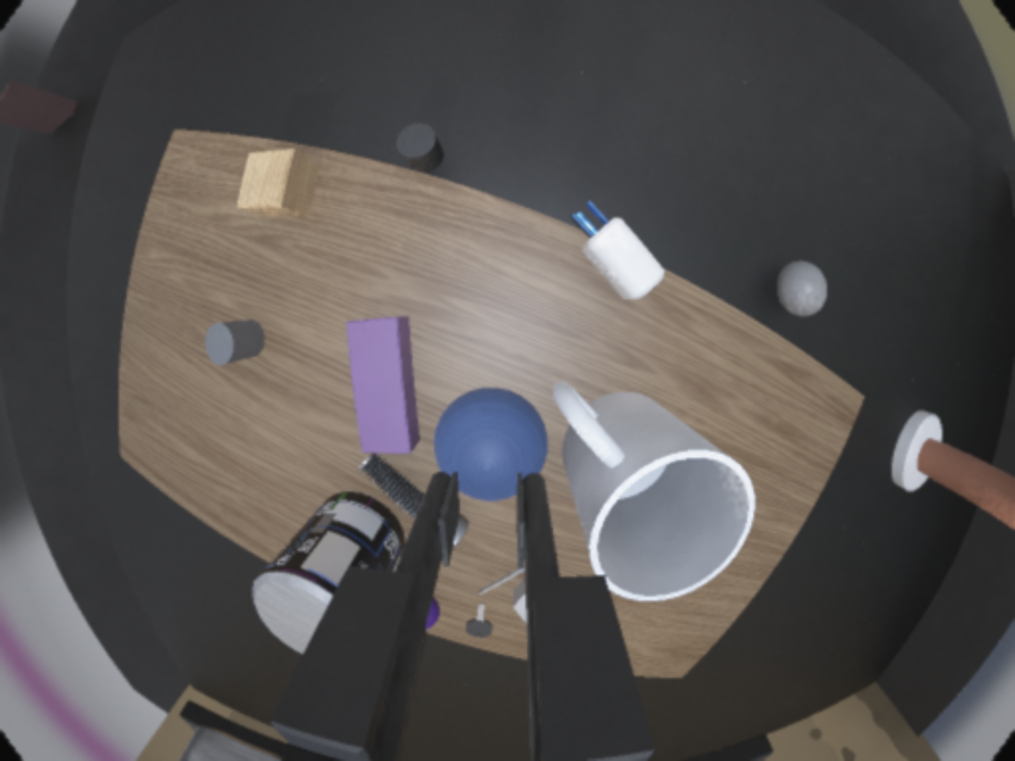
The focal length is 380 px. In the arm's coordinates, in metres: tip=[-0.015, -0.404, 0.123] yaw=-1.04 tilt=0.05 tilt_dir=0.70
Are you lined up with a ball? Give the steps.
Ball: at (490, 442)
Where the gripper would land: (491, 469)
Error right in the picture ≈ 0.000 m
Error up in the picture ≈ 0.014 m
Picture right, in the arm's axes = (cos(yaw), sin(yaw)) = (cos(-1.04), sin(-1.04)) = (0.506, -0.862)
Picture up, in the arm's axes = (-sin(yaw), cos(yaw)) = (0.862, 0.506)
Move = error right × picture right + error up × picture up = 0.000 × (0.506, -0.862) + 0.014 × (0.862, 0.506) = (0.012, 0.007) m
Goal = tip + move = (-0.015, -0.404) + (0.012, 0.007) = (-0.003, -0.397) m
Distance to move = √(0.012² + 0.007²) = 0.014 m
Lined up (within 0.02 m)? 0.014 < 0.02, so yes
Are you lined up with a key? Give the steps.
Key: at (478, 625)
Where the gripper would land: (491, 469)
Error right in the picture ≈ -0.017 m
Error up in the picture ≈ -0.186 m
Picture right, in the arm's axes = (cos(yaw), sin(yaw)) = (cos(-1.04), sin(-1.04)) = (0.506, -0.862)
Picture up, in the arm's axes = (-sin(yaw), cos(yaw)) = (0.862, 0.506)
Move = error right × picture right + error up × picture up = -0.017 × (0.506, -0.862) + (-0.186) × (0.862, 0.506) = (-0.169, -0.079) m
Goal = tip + move = (-0.015, -0.404) + (-0.169, -0.079) = (-0.184, -0.483) m
Distance to move = √((-0.169)² + (-0.079)²) = 0.187 m
Lined up (within 0.02 m)? 0.187 ≥ 0.02, so no
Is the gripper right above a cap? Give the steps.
Cap: at (421, 147)
Where the gripper would land: (491, 469)
Error right in the picture ≈ -0.043 m
Error up in the picture ≈ 0.177 m
Picture right, in the arm's axes = (cos(yaw), sin(yaw)) = (cos(-1.04), sin(-1.04)) = (0.506, -0.862)
Picture up, in the arm's axes = (-sin(yaw), cos(yaw)) = (0.862, 0.506)
Move = error right × picture right + error up × picture up = -0.043 × (0.506, -0.862) + 0.177 × (0.862, 0.506) = (0.131, 0.127) m
Goal = tip + move = (-0.015, -0.404) + (0.131, 0.127) = (0.116, -0.277) m
Distance to move = √(0.131² + 0.127²) = 0.182 m
Lined up (within 0.02 m)? 0.182 ≥ 0.02, so no
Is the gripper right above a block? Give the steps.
Block: at (383, 385)
Where the gripper would land: (491, 469)
Error right in the picture ≈ -0.067 m
Error up in the picture ≈ 0.035 m
Picture right, in the arm's axes = (cos(yaw), sin(yaw)) = (cos(-1.04), sin(-1.04)) = (0.506, -0.862)
Picture up, in the arm's axes = (-sin(yaw), cos(yaw)) = (0.862, 0.506)
Move = error right × picture right + error up × picture up = -0.067 × (0.506, -0.862) + 0.035 × (0.862, 0.506) = (-0.004, 0.075) m
Goal = tip + move = (-0.015, -0.404) + (-0.004, 0.075) = (-0.019, -0.329) m
Distance to move = √((-0.004)² + 0.075²) = 0.075 m
Lined up (within 0.02 m)? 0.075 ≥ 0.02, so no
